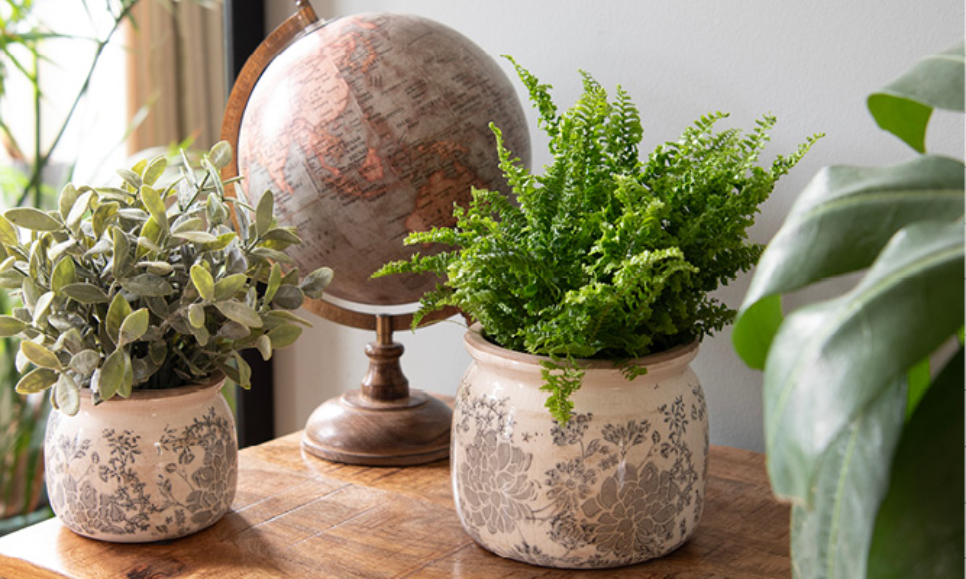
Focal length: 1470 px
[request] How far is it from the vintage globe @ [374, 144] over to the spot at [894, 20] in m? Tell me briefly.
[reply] Estimated: 0.420 m.
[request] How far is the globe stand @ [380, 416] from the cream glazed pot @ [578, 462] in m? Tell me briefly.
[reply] 0.327 m or so.
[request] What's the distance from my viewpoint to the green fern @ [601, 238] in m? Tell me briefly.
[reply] Somewhere near 0.959 m.
